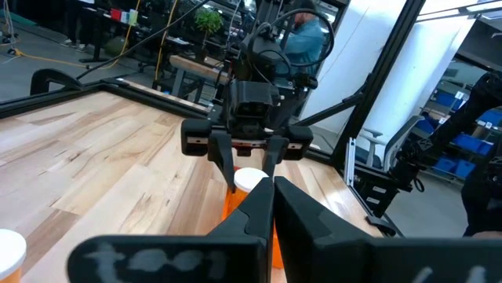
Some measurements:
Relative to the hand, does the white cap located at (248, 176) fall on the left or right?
left

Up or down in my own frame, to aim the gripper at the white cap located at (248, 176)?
down

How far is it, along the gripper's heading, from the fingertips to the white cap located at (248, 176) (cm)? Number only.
18.5

